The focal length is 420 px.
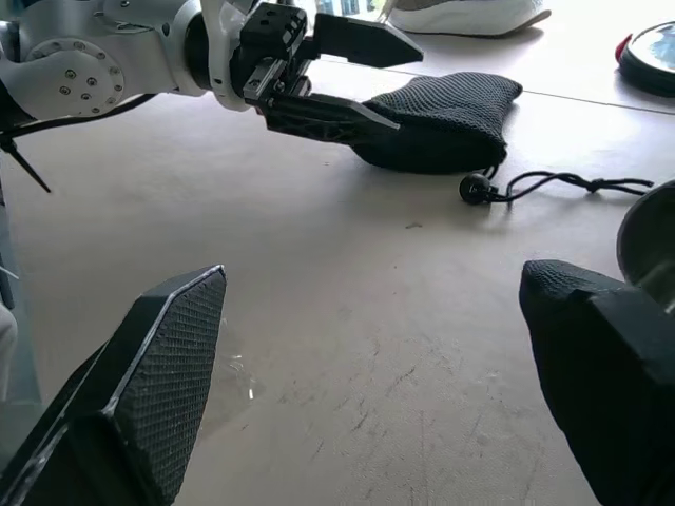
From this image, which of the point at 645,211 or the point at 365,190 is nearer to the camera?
the point at 645,211

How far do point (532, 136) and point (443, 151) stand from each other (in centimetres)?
6.9

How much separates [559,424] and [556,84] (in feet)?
1.128

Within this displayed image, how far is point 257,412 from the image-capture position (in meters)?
0.153

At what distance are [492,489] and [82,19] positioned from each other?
0.978 ft

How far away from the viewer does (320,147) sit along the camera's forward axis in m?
0.324

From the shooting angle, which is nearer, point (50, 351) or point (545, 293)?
point (545, 293)

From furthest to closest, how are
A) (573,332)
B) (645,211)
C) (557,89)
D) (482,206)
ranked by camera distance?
1. (557,89)
2. (482,206)
3. (645,211)
4. (573,332)

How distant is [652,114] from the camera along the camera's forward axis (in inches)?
10.91

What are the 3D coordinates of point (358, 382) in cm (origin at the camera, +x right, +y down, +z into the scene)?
(0.9, 4.9, 15.8)

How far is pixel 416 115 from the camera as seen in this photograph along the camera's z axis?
26.3cm

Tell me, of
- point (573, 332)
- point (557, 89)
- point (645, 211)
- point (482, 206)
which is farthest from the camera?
point (557, 89)

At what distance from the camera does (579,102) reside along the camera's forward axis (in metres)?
0.310

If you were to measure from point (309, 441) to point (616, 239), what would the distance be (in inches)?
6.31

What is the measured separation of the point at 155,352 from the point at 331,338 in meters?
0.116

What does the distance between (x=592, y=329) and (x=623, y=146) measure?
0.238 m

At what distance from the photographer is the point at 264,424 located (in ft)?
0.488

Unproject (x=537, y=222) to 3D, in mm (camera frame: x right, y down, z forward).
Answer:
(102, -15, 208)

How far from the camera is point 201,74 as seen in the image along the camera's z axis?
25.4 centimetres

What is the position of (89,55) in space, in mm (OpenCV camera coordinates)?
(-139, -113, 234)

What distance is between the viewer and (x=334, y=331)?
17.9 cm

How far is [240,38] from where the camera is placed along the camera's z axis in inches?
9.14

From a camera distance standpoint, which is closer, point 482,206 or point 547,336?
point 547,336
